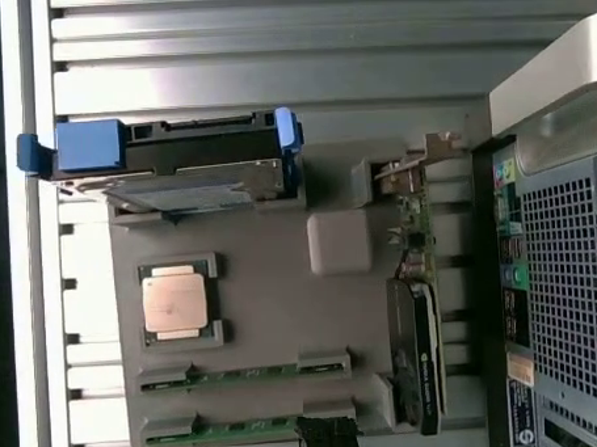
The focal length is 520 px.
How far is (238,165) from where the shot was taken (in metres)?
0.229

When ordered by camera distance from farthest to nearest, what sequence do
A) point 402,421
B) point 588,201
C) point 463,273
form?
point 463,273 → point 402,421 → point 588,201

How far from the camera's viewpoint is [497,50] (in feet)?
1.279

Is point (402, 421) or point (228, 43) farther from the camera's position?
point (228, 43)

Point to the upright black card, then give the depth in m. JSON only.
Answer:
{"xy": [413, 342], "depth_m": 0.297}

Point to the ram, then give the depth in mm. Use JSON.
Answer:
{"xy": [232, 426], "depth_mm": 352}

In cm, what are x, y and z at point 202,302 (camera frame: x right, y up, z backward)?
(-6.5, -5.4, -35.2)

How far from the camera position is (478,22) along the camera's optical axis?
1.284 ft

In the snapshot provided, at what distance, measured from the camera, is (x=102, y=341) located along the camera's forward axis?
0.374m

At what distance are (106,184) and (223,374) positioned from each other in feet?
0.570

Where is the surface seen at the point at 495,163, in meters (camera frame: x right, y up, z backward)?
(0.137, 0.042, -0.359)

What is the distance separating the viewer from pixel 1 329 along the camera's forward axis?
1229mm

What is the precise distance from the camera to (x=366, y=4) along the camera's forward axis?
1.287 feet

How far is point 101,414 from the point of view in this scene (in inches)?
14.44

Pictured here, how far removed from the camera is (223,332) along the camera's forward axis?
14.28 inches

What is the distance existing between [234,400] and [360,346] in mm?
97

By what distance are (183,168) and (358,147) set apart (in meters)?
0.184

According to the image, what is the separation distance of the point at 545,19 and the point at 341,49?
0.156 metres

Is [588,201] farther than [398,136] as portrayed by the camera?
No
